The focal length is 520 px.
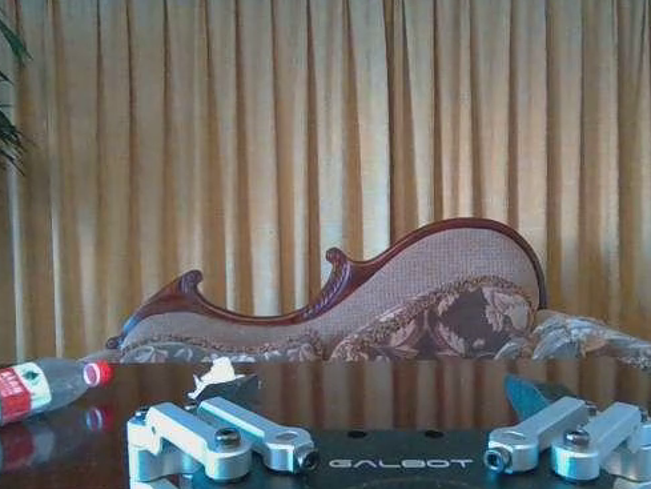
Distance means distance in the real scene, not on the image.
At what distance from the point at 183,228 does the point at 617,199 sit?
2152 millimetres

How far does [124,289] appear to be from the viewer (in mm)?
2672

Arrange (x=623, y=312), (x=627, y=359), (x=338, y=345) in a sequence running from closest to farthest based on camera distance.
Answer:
(x=627, y=359)
(x=338, y=345)
(x=623, y=312)

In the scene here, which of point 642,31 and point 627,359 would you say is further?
point 642,31

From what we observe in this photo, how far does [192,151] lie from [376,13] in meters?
1.116

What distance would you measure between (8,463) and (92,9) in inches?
105.97

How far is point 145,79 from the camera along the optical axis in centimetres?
265.1

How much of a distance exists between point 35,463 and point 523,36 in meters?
2.695

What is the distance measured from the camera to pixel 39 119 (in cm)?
268.9

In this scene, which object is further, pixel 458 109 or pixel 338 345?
pixel 458 109

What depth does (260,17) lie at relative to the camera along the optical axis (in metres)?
2.602

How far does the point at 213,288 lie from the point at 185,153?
0.679 m

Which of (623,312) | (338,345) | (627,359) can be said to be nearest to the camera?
(627,359)

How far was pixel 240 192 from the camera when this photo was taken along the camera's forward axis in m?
2.614

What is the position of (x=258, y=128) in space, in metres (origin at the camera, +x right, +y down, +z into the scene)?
(-0.322, -0.567, 2.603)

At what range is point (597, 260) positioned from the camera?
2.524m

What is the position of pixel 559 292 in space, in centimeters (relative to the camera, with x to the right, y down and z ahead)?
(117.4, 24.0, 252.9)

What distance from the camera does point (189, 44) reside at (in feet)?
8.641

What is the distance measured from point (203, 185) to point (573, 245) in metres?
1.864

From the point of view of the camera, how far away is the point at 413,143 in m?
2.582

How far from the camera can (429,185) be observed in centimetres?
256.1

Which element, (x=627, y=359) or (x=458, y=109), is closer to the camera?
(x=627, y=359)

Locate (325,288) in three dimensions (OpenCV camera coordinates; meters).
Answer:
(0.003, 0.175, 2.060)
